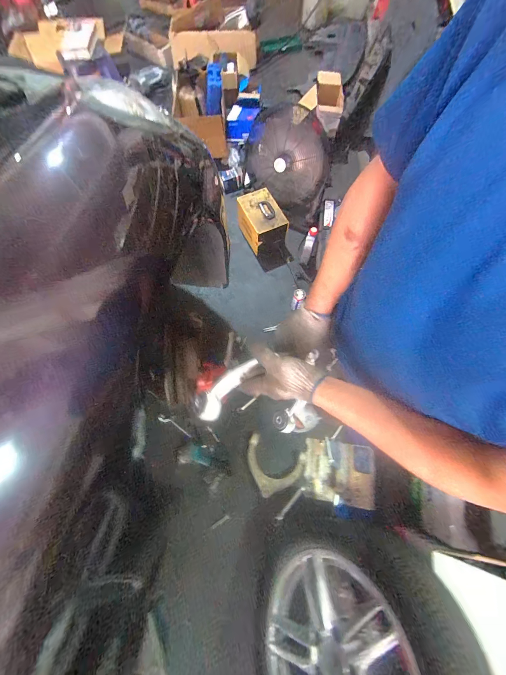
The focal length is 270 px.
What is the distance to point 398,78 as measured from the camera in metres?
1.79

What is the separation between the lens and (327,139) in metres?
1.95

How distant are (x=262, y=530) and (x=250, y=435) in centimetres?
40.5

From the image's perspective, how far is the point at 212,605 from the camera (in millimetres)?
995

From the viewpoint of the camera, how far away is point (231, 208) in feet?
6.25

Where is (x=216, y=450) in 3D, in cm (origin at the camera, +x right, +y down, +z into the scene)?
(-18.0, 55.8, 132.9)

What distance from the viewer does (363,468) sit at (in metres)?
1.38

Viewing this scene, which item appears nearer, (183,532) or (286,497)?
(183,532)

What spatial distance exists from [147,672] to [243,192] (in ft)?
7.81

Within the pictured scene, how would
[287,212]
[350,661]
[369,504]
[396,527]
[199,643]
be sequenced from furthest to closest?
1. [287,212]
2. [369,504]
3. [396,527]
4. [199,643]
5. [350,661]

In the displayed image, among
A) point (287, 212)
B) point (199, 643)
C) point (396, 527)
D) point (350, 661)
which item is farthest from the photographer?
point (287, 212)

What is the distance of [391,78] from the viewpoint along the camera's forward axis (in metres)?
1.81

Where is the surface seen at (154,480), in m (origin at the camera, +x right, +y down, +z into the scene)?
(-0.452, 0.653, 1.232)

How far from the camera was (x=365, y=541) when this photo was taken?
39.94 inches

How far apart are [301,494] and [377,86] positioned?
8.680ft

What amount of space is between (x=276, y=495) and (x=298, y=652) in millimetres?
505

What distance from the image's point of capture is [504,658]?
823 millimetres

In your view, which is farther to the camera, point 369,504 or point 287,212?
point 287,212

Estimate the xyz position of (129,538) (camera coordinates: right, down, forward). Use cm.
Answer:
(-50.0, 81.2, 108.5)

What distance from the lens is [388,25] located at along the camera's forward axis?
1731 mm

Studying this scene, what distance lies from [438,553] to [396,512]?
1.032 ft

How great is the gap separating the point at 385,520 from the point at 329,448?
36.4 cm

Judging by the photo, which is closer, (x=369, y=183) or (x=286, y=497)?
(x=369, y=183)
